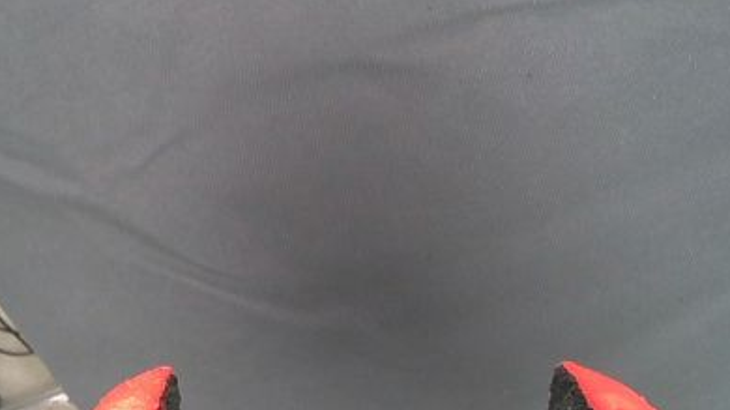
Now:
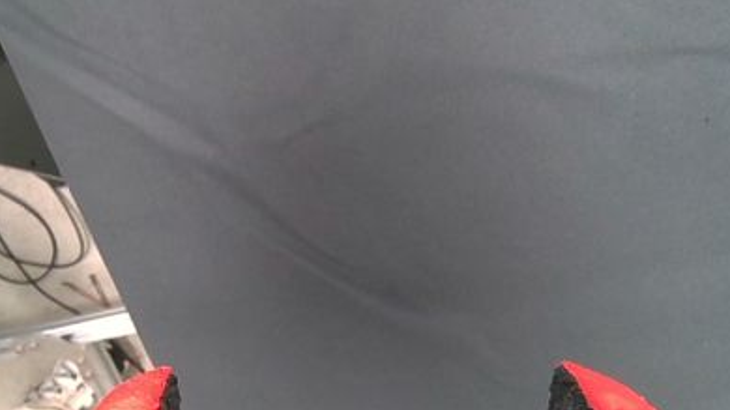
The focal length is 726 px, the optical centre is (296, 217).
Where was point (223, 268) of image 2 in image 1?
[116, 299]
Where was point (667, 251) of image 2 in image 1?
[530, 208]
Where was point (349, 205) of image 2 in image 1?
[217, 217]
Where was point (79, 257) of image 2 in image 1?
hidden
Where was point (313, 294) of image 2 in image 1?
[206, 310]
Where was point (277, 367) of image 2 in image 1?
[191, 388]
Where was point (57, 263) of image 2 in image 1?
hidden
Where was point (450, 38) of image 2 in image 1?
[270, 40]
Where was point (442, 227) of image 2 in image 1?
[310, 223]
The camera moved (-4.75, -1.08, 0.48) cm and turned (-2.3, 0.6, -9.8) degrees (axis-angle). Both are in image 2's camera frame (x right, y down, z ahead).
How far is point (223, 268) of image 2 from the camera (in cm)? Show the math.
In image 1: (116, 299)
Lens distortion: small
Corrected for the turn = (116, 299) rotated by (2.3, -0.6, 9.8) degrees = (100, 238)
Disparity in x = 100 − 223 = -123 px
Pixels from centre = 100 − 296 = -196 px
Depth = (focal length × move right − pixels from centre × move ahead) ÷ disparity = (726 × (-4.75) − (-196) × 0.48) ÷ (-123) = (-3448.5 − (-94.08)) ÷ (-123) = -3354.42 ÷ (-123) = 27.3 cm
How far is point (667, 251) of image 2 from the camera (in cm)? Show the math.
In image 1: (530, 208)
Lens distortion: small
Corrected for the turn = (530, 208) rotated by (2.3, -0.6, 9.8) degrees = (522, 218)
Disparity in x = 522 − 667 = -145 px
Pixels from centre = 522 − 296 = 226 px
Depth = (focal length × move right − pixels from centre × move ahead) ÷ disparity = (726 × (-4.75) − 226 × 0.48) ÷ (-145) = (-3448.5 − 108.48) ÷ (-145) = -3556.98 ÷ (-145) = 24.5 cm
